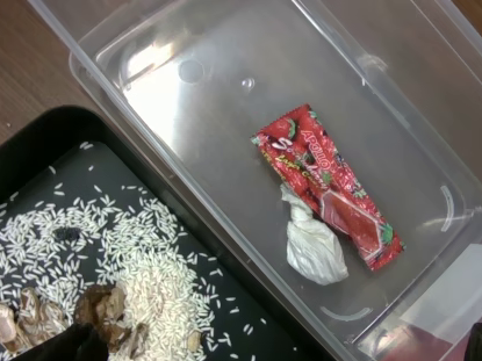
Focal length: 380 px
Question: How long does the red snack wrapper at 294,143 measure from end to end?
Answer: 13.4 centimetres

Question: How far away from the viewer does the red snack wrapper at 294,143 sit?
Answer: 28.0 centimetres

